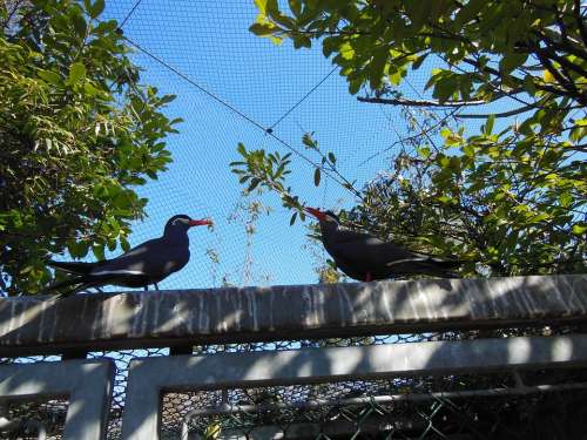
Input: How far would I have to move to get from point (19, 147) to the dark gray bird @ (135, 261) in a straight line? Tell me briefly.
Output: Roughly 93cm.
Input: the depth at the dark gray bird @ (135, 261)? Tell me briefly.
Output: Roughly 168cm.
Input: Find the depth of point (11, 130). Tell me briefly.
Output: 237cm or so.
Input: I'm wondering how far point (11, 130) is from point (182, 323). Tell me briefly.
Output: Approximately 133cm.
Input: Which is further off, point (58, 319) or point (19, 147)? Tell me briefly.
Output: Point (19, 147) sits farther back.
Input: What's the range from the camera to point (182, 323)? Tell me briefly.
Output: 130cm, roughly.
